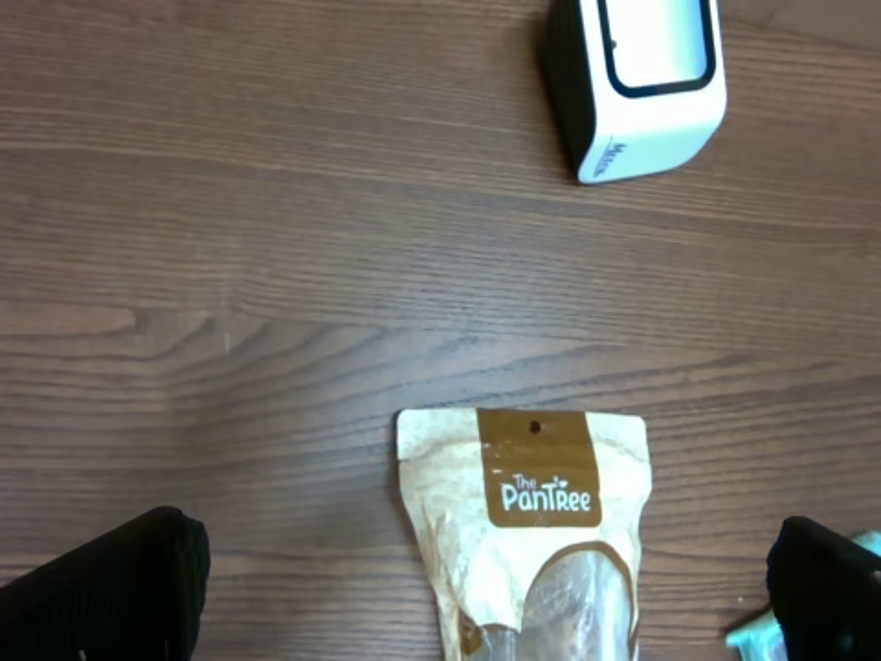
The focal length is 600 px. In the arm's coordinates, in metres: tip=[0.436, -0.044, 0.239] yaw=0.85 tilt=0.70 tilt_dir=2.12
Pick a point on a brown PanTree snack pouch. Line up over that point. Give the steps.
Brown PanTree snack pouch: at (524, 480)
Spot straight below the gripper: (371, 481)
Error right in the image ≈ 0.077 m
Error up in the image ≈ 0.002 m
Image right, in the arm's axes = (cos(yaw), sin(yaw)) = (cos(0.85), sin(0.85)) = (0.660, 0.751)
Image up, in the arm's axes = (-sin(yaw), cos(yaw)) = (-0.751, 0.660)
Move = error right * image right + error up * image up = 0.077 * (0.660, 0.751) + 0.002 * (-0.751, 0.660) = (0.049, 0.059) m
Target = tip + move = (0.436, -0.044) + (0.049, 0.059) = (0.485, 0.015) m
Length of the move = sqrt(0.049^2 + 0.059^2) = 0.077 m
Lined up to begin with (within 0.02 m)? 0.077 >= 0.02, so no
